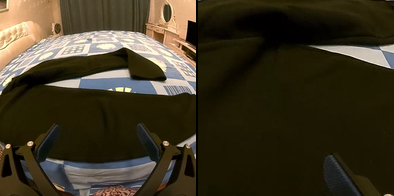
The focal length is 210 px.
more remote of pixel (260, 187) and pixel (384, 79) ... pixel (384, 79)
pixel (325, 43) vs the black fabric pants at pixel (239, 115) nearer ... black fabric pants at pixel (239, 115)
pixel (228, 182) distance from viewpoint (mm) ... 161
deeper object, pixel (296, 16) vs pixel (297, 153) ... pixel (296, 16)
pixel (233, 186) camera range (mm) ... 160
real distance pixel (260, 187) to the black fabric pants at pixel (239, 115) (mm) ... 75
